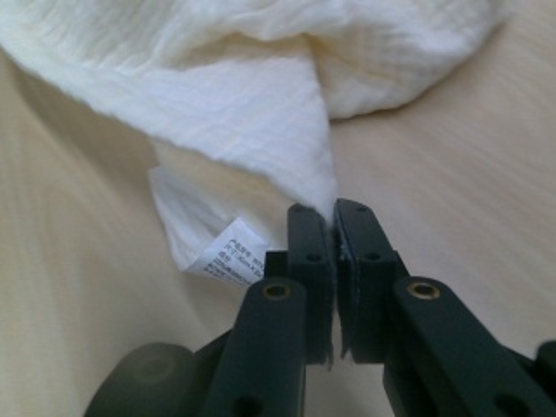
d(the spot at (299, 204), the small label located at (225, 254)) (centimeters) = 2.4
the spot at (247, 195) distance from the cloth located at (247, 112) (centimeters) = 3.6
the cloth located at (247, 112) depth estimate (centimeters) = 13.6
